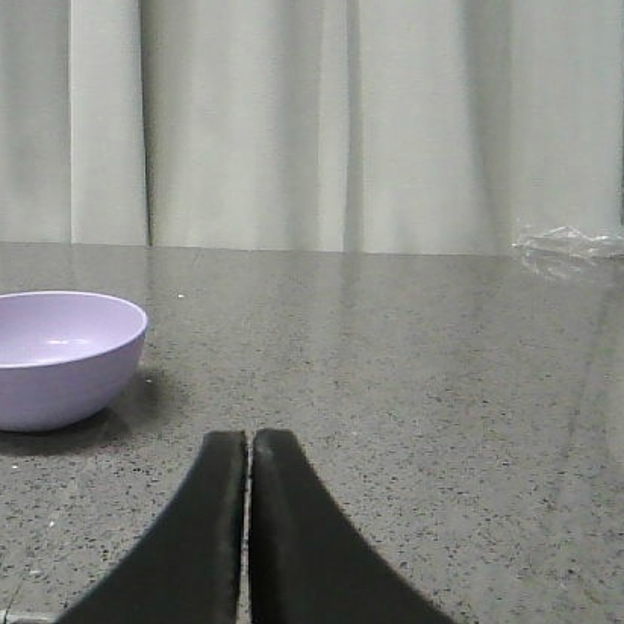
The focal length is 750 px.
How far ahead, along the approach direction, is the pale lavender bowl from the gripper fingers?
Roughly 248 mm.
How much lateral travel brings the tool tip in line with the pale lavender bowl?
From here, 122 mm to the left.
